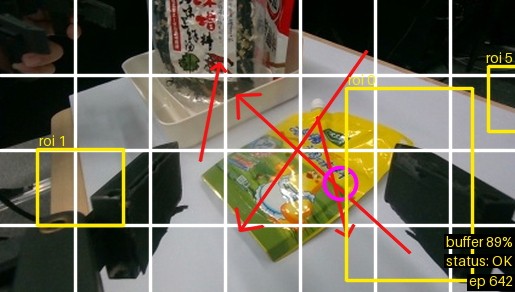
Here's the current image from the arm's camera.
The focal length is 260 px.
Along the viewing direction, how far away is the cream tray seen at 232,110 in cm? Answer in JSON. {"estimate_cm": 35}
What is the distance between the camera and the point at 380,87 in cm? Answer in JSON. {"estimate_cm": 41}
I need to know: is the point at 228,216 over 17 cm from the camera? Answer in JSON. {"estimate": true}
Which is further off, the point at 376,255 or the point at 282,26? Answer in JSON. {"estimate": "point at 282,26"}
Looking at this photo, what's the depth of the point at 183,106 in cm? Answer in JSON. {"estimate_cm": 41}
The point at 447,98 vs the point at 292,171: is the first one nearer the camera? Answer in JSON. {"estimate": false}
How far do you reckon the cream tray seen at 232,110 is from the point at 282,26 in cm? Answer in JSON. {"estimate_cm": 12}
